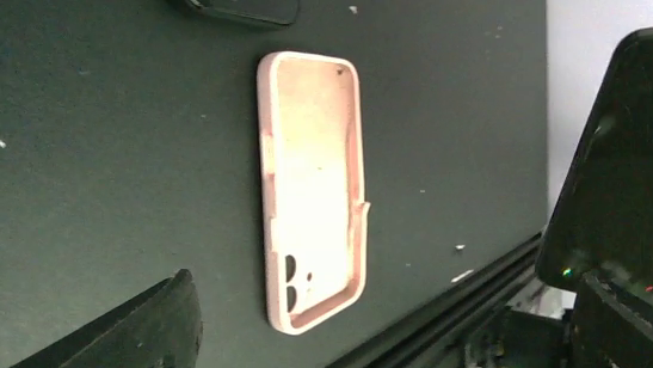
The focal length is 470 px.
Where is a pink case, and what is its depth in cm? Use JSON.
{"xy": [313, 210], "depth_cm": 27.4}
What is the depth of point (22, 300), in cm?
15.6
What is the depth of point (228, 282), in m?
0.226
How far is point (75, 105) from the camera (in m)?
0.170
